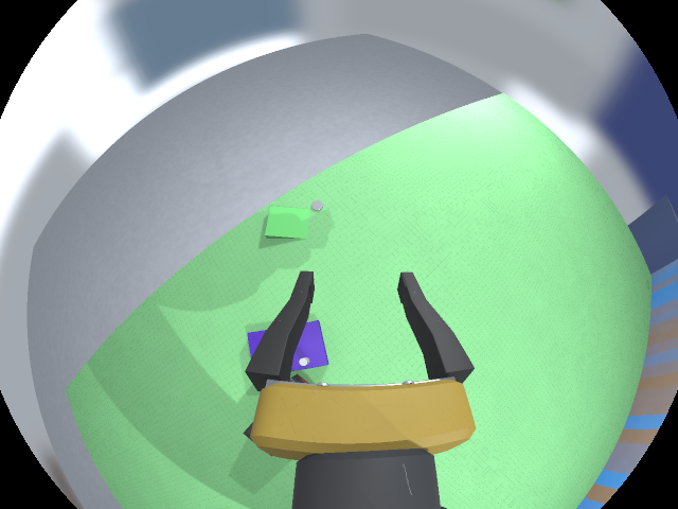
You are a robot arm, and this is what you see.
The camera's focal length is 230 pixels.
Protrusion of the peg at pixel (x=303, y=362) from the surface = 2.1 cm
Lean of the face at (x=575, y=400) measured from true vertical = 90°
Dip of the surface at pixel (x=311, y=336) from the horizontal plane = 0°
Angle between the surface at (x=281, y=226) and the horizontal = 10°
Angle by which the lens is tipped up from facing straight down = 23°
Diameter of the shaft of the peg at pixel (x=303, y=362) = 0.9 cm
